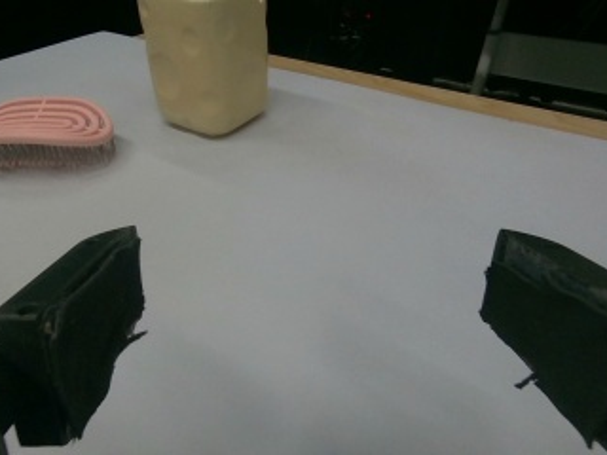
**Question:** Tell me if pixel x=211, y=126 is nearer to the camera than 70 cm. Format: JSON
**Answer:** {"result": true}

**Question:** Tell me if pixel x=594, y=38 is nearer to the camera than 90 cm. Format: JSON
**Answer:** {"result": false}

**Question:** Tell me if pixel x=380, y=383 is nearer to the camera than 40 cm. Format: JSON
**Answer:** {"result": true}

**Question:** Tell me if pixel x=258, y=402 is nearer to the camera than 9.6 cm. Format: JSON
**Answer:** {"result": false}

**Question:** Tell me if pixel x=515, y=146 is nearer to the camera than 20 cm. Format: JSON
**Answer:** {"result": false}

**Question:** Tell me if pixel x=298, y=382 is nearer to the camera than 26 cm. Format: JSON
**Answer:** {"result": true}

